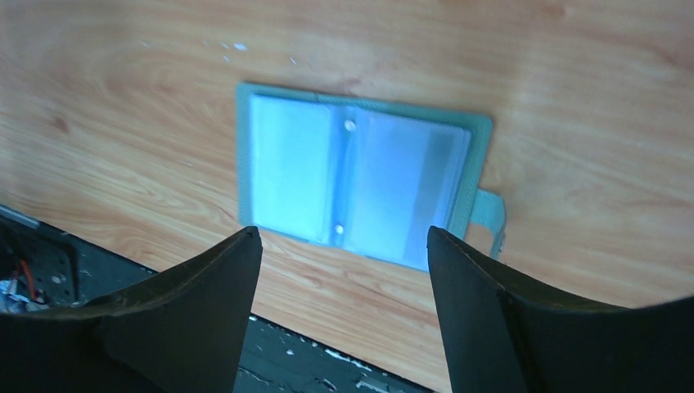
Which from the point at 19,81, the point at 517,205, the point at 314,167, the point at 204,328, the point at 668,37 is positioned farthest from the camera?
the point at 19,81

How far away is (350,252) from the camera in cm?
24.9

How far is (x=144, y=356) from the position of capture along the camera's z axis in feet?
0.21

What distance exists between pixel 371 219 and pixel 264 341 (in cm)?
16.5

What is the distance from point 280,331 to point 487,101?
239 mm

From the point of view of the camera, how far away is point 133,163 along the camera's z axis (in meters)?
0.29

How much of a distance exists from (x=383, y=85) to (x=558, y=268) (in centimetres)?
14.9

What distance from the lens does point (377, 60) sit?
0.20 m

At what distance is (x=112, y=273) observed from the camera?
13.66 inches

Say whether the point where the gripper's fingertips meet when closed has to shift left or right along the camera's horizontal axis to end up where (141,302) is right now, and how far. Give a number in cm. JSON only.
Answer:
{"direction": "left", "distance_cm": 3.6}

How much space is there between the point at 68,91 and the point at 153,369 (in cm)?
31.3

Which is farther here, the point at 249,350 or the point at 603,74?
the point at 249,350

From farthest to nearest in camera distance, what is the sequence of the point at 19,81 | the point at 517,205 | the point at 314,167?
1. the point at 19,81
2. the point at 314,167
3. the point at 517,205

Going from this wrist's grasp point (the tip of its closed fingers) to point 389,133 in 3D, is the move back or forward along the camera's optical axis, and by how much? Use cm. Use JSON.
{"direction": "forward", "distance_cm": 5.5}

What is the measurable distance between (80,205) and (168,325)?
0.34m

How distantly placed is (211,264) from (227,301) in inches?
0.58

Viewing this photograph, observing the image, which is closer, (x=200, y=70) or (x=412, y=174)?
(x=412, y=174)

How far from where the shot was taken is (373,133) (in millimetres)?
208

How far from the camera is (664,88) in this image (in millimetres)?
162

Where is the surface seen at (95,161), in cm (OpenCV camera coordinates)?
(-21.7, -2.9, 30.4)

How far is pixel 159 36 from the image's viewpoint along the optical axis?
241mm

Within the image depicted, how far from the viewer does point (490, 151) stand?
19.6 cm

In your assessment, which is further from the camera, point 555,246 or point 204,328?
point 555,246

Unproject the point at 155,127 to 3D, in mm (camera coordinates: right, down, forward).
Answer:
(-145, -52, 269)

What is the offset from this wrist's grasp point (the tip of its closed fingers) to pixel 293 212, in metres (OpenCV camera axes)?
(-0.029, -0.006, 0.094)

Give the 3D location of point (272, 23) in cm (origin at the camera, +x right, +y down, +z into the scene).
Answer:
(-4.3, -10.4, 21.2)

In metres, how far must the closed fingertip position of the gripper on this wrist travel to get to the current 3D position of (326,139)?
0.09
